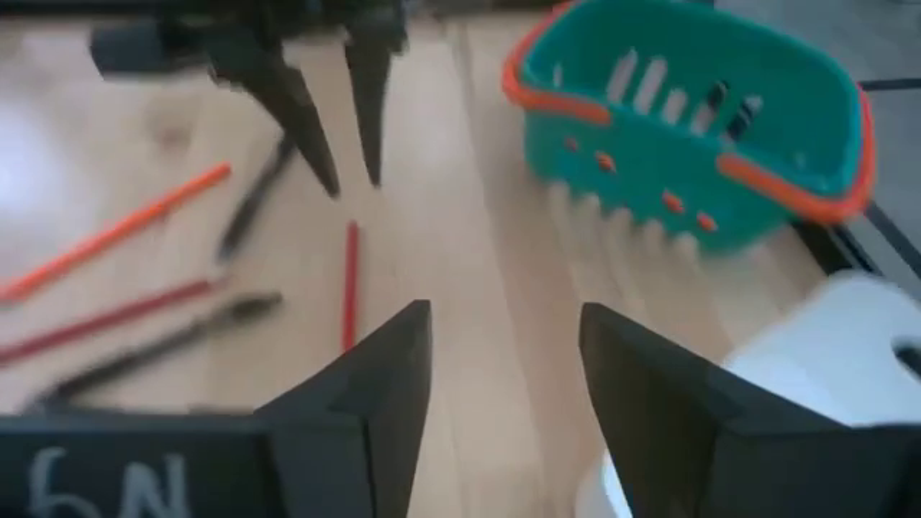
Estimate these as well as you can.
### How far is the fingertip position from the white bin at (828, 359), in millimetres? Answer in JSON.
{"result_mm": 270}

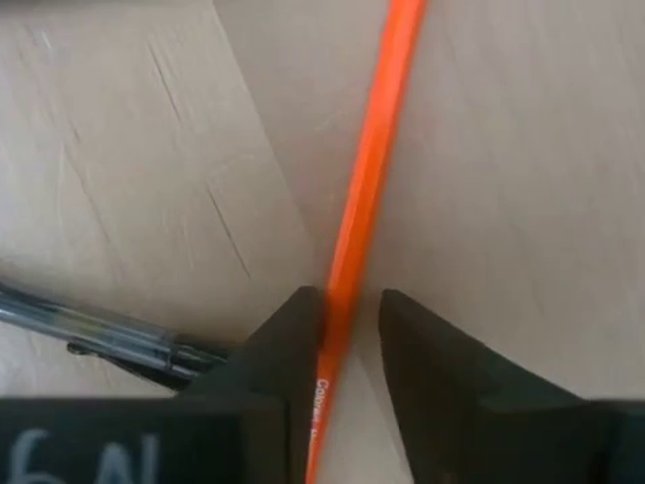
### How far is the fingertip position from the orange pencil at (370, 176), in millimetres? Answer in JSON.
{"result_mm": 35}

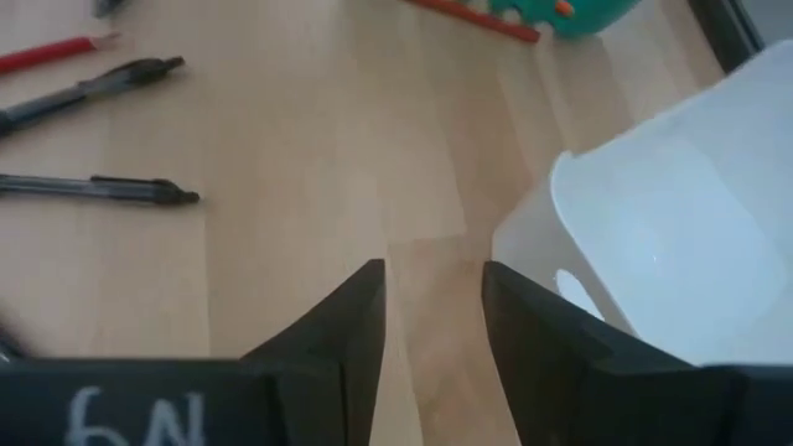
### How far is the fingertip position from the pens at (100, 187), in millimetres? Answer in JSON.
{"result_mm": 183}

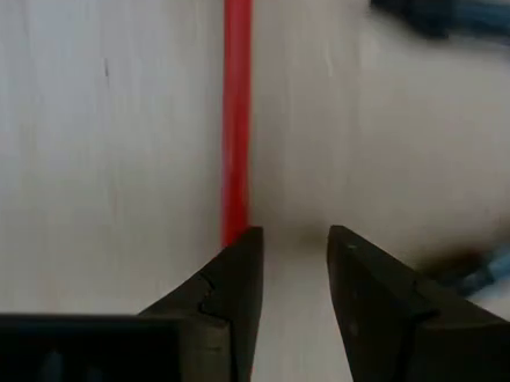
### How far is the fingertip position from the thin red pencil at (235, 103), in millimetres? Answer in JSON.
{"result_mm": 44}

